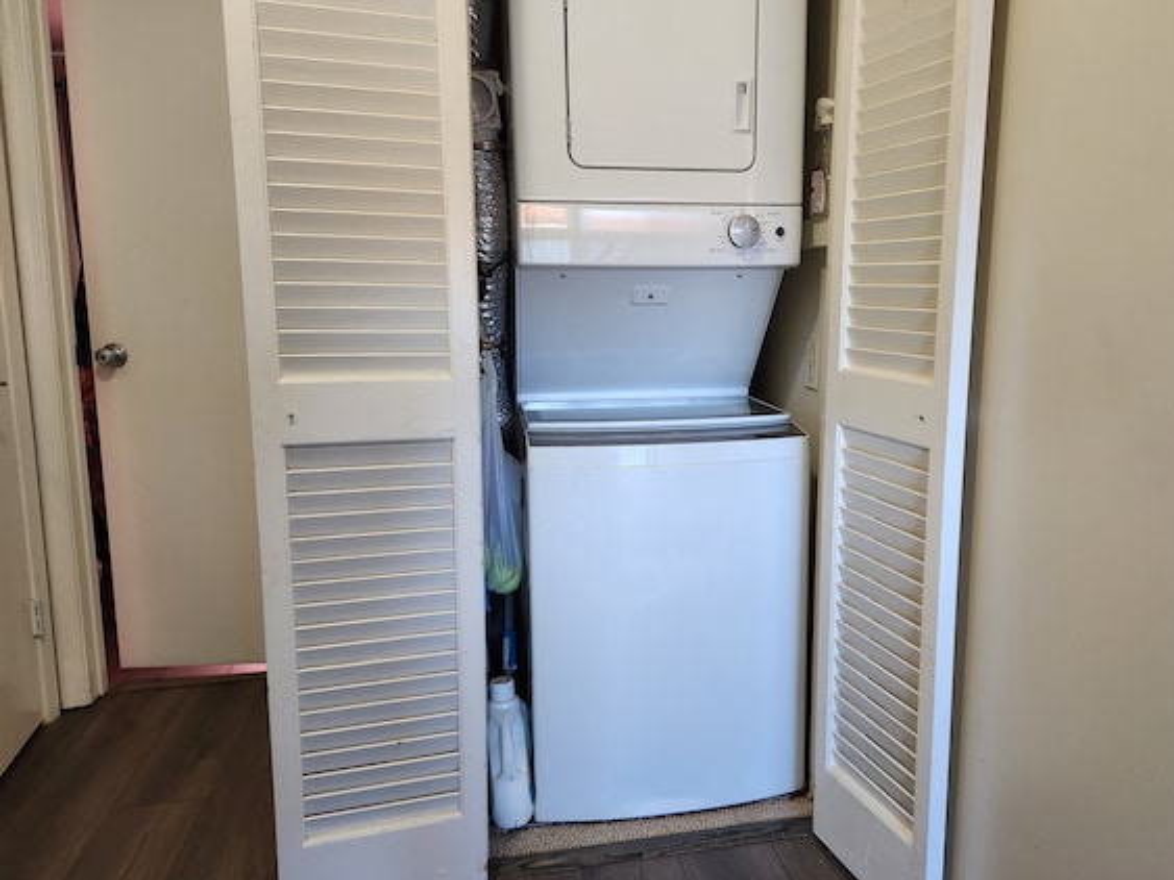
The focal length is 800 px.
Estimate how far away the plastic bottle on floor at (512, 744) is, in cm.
164.2
